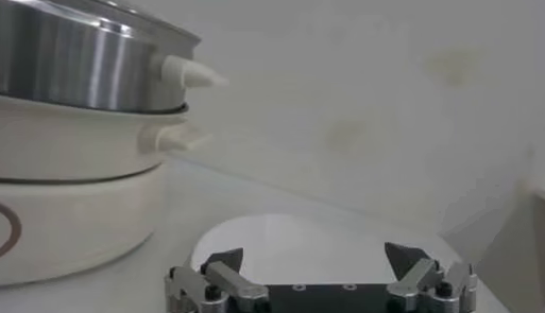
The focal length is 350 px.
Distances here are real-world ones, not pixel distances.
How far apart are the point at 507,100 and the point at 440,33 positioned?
0.179m

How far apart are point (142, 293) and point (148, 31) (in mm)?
218

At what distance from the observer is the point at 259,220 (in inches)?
18.74

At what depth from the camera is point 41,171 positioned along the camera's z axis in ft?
0.851

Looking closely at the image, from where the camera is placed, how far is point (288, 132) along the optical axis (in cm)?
68.5

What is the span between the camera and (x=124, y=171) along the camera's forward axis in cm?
30.9

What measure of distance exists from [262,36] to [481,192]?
1.711 ft

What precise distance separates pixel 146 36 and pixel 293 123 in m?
0.427

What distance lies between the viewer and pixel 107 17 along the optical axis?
250mm

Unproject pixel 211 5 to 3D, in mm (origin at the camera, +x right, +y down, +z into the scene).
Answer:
(-108, -274, 660)

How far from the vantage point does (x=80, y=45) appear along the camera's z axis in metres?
0.244

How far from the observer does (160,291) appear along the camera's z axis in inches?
12.55

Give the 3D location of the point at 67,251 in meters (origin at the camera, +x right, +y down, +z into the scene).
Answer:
(-0.164, 0.077, 0.293)

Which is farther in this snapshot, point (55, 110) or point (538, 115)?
point (538, 115)

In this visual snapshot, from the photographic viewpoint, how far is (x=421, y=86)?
2.098ft

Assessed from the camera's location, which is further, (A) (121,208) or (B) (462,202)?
(B) (462,202)

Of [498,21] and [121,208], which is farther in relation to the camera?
[498,21]

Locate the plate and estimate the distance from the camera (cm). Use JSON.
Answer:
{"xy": [297, 241], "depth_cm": 47.0}
